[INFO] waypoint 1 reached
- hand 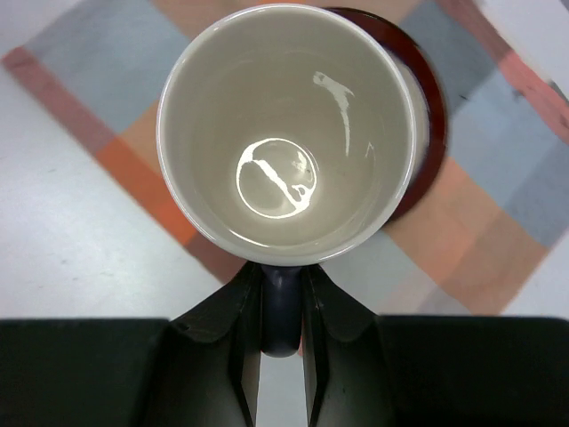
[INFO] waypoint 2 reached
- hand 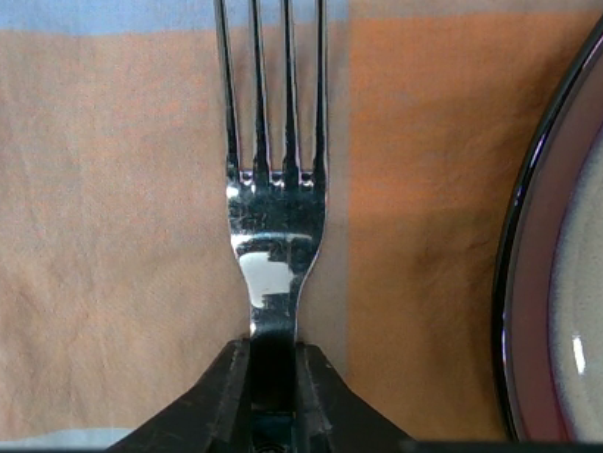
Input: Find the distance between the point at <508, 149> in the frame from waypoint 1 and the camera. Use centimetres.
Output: 35.8
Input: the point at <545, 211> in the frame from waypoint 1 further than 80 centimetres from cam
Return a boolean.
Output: False
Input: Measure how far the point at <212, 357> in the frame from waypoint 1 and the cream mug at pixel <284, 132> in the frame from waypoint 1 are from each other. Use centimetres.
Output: 11.3
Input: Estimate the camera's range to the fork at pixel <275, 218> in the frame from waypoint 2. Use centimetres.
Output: 13.1
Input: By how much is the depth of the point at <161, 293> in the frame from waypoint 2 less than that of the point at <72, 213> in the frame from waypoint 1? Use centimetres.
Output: 14.4
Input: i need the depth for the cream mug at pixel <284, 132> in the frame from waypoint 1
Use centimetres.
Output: 14.6
